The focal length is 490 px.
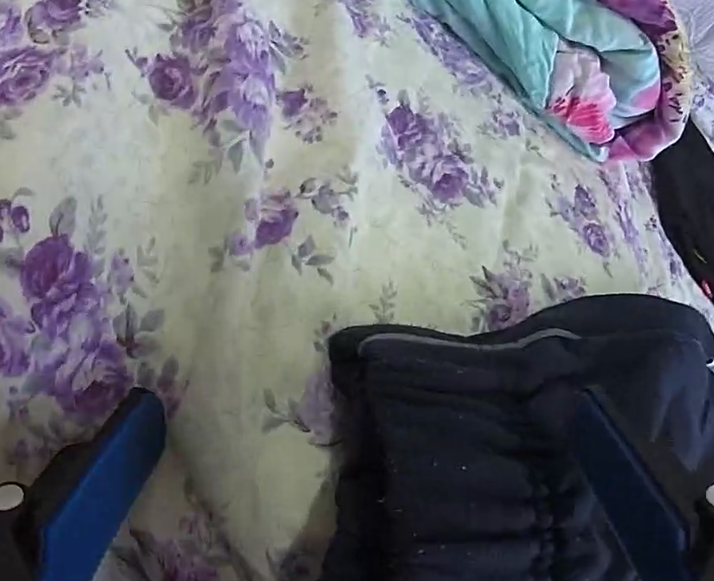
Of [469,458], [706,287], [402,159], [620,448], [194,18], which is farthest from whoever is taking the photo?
[706,287]

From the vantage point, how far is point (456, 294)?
0.164 metres

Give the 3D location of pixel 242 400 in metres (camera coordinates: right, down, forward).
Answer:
(-0.026, 0.026, 0.111)

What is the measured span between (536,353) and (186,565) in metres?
0.108

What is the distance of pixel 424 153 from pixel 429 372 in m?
0.097

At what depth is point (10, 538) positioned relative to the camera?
5.4 cm

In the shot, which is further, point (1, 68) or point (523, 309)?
point (523, 309)

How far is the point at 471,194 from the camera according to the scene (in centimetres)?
18.9

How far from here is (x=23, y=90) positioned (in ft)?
0.323

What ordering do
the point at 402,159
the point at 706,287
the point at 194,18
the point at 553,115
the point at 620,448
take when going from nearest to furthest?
the point at 620,448 < the point at 194,18 < the point at 402,159 < the point at 553,115 < the point at 706,287

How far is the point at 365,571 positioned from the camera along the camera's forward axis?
97 millimetres

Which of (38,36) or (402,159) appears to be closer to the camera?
(38,36)

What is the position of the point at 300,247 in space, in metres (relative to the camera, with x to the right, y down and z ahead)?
(-0.015, -0.012, 0.134)

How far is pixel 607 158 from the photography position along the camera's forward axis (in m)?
0.280

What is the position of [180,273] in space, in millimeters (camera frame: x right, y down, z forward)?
(-42, -4, 112)

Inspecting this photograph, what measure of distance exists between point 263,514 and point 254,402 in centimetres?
2.7

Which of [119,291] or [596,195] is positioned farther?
[596,195]

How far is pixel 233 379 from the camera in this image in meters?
0.111

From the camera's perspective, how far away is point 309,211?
140 mm

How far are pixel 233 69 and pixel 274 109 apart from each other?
19 mm

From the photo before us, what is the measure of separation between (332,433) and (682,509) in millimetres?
83

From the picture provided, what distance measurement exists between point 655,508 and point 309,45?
0.176 meters

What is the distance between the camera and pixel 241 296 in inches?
4.70
